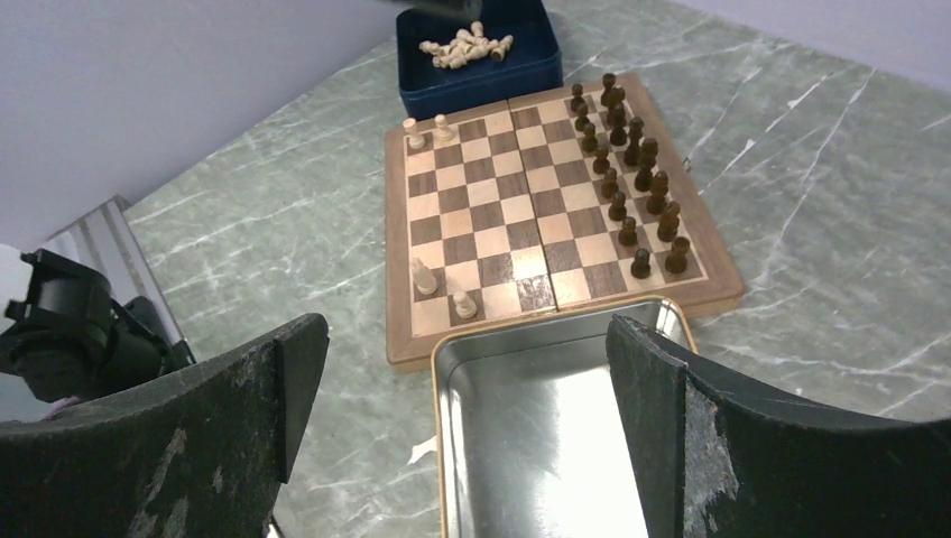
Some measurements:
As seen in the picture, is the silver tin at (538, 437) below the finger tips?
Yes.
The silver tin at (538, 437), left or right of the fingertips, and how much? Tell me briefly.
About 1.8 inches right, I think.
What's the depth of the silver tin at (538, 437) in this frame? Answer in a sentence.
That's 14.1 inches.
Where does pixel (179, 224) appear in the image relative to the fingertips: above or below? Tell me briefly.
In the image, pixel (179, 224) is above the fingertips.
